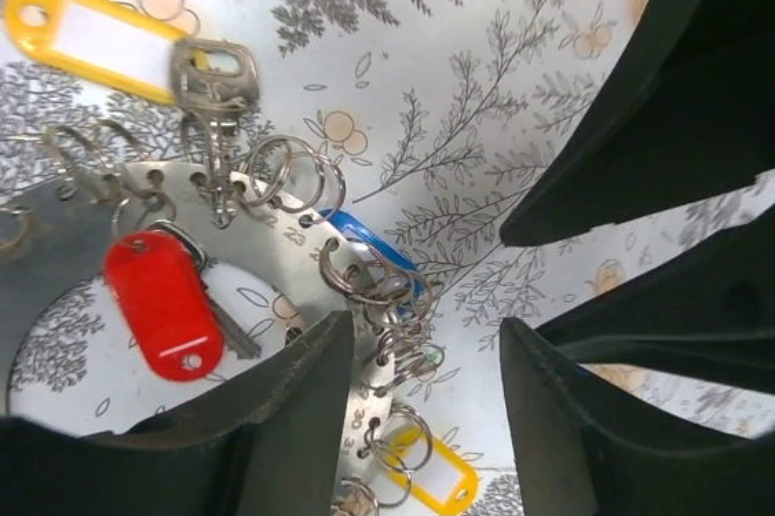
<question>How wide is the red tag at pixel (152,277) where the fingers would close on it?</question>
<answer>Best guess: 2.2 centimeters.</answer>
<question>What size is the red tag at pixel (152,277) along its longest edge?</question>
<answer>Maybe 4.8 centimeters.</answer>
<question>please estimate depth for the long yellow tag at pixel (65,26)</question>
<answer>Roughly 14.2 centimeters from the viewpoint.</answer>
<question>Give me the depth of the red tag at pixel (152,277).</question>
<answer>That's 15.3 centimeters.</answer>
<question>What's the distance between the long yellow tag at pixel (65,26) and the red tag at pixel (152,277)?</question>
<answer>Estimated: 7.0 centimeters.</answer>
